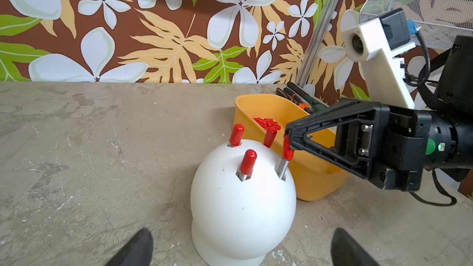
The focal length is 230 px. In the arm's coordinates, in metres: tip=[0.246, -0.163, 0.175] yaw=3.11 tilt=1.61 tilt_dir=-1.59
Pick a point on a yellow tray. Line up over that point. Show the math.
Yellow tray: at (318, 177)
Spot straight below the gripper: below the image
Gap right in the image ≈ 0.140 m
Gap up in the image ≈ 0.201 m
Image right, in the arm's axes = (cos(yaw), sin(yaw)) = (cos(3.11), sin(3.11)) = (-1.000, 0.032)
Image up, in the arm's axes = (-sin(yaw), cos(yaw)) = (-0.032, -1.000)
Move = gap right * image right + gap up * image up = 0.140 * (-1.000, 0.032) + 0.201 * (-0.032, -1.000) = (-0.146, -0.197) m
Goal = tip + move = (0.246, -0.163) + (-0.146, -0.197) = (0.100, -0.360) m
Distance to move = sqrt((-0.146)^2 + (-0.197)^2) = 0.245 m
Lined up before moving (within 0.02 m)? 0.245 >= 0.02, so no
